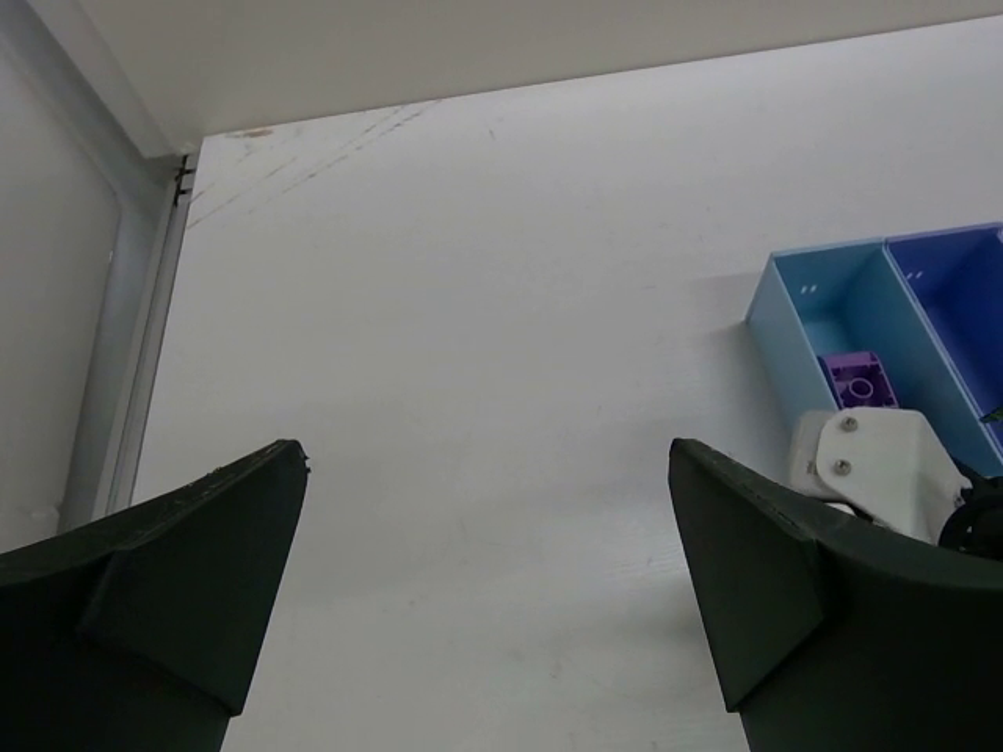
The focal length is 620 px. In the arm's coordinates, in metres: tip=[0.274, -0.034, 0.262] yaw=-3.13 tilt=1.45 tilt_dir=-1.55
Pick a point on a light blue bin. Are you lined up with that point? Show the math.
Light blue bin: at (837, 298)
Where the gripper would land if lowered straight down: (534, 636)
Offset right in the image: about 0.226 m
Offset up in the image: about 0.217 m
Image right, in the arm's axes = (cos(yaw), sin(yaw)) = (cos(-3.13), sin(-3.13)) = (-1.000, -0.012)
Image up, in the arm's axes = (-sin(yaw), cos(yaw)) = (0.012, -1.000)
Move = offset right * image right + offset up * image up = 0.226 * (-1.000, -0.012) + 0.217 * (0.012, -1.000) = (-0.223, -0.220) m
Goal = tip + move = (0.274, -0.034) + (-0.223, -0.220) = (0.051, -0.254) m
Distance to move = sqrt((-0.223)^2 + (-0.220)^2) = 0.313 m
Lined up (within 0.02 m)? 0.313 >= 0.02, so no
